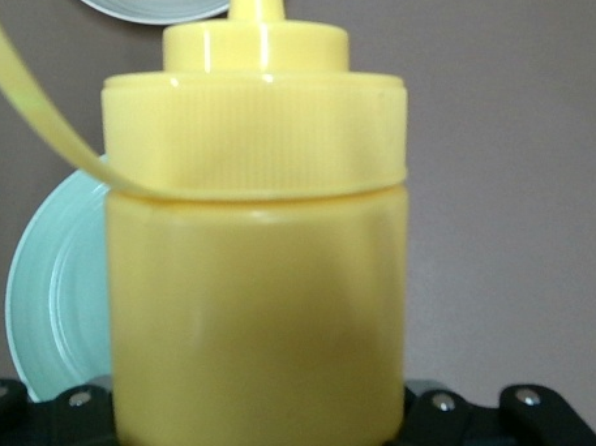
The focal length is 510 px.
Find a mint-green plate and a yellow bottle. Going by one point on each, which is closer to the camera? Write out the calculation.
Mint-green plate: at (55, 300), depth ≈ 32.9 cm
Yellow bottle: at (258, 281), depth ≈ 8.2 cm
Comparison: 8.2 < 32.9
Closer to the camera: yellow bottle
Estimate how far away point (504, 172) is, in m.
0.364
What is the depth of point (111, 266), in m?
0.093
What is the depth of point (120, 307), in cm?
9.1
